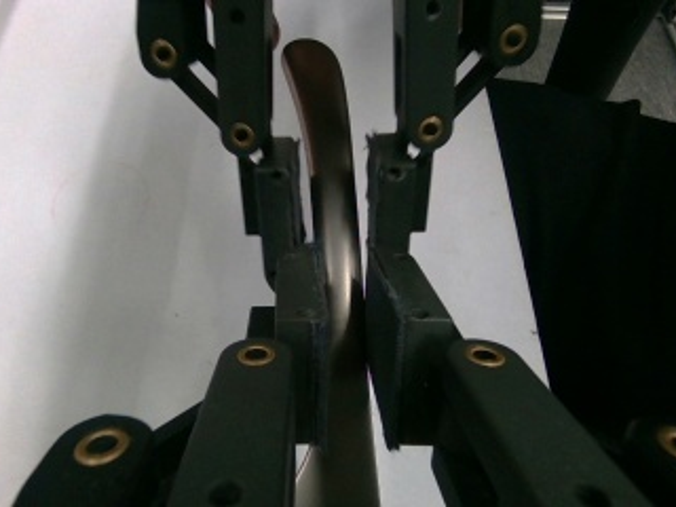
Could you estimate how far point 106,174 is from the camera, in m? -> 0.19 m.
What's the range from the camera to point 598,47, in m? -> About 0.38 m from the camera.
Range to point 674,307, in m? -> It's about 0.24 m away.
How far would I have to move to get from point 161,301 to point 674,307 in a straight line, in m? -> Around 0.24 m.
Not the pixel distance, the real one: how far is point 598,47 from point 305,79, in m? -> My estimate is 0.35 m.
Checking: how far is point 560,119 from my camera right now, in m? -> 0.29 m or so.
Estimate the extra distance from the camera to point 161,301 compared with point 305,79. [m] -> Looks like 0.04 m.
